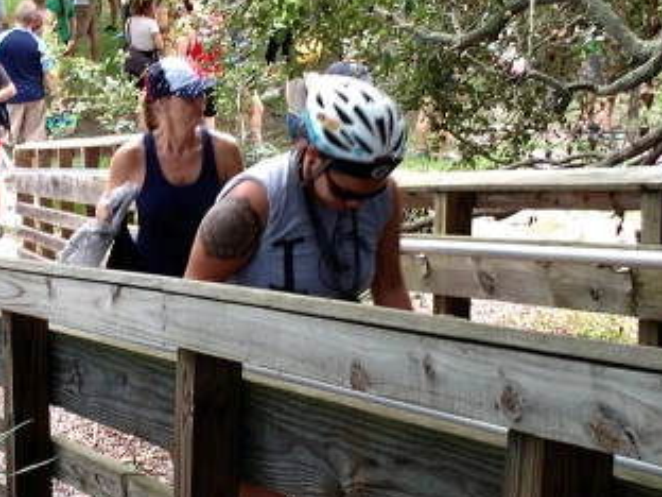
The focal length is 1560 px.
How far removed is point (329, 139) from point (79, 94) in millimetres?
11768

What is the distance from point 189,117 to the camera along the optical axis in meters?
5.02

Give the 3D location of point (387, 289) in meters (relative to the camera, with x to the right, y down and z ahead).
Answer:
(0.14, 0.11, 4.05)

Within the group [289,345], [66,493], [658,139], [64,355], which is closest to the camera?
[289,345]

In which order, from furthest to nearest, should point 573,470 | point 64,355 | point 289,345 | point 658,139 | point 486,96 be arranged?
point 486,96 → point 658,139 → point 64,355 → point 289,345 → point 573,470

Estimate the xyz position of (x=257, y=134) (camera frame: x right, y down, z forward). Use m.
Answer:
(-0.72, -1.11, 15.35)

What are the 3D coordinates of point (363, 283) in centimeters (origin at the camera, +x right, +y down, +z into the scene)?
(8, 9, 401)

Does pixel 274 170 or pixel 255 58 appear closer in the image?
pixel 274 170

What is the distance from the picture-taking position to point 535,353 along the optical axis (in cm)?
224

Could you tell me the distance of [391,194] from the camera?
3.99 meters

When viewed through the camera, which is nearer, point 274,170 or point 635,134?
point 274,170

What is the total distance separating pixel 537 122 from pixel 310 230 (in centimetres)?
460

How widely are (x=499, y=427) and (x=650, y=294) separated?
2.20 m

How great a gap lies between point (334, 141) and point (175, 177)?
4.48ft

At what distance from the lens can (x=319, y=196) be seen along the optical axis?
3859 millimetres

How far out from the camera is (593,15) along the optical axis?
7.12 metres

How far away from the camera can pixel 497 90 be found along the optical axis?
8293mm

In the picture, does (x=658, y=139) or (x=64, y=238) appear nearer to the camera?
(x=658, y=139)

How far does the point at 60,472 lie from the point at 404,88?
488cm

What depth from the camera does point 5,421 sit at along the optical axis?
148 inches

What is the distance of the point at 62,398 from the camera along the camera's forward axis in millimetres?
3641

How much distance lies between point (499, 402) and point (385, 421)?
41 centimetres

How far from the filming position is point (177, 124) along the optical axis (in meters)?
5.01
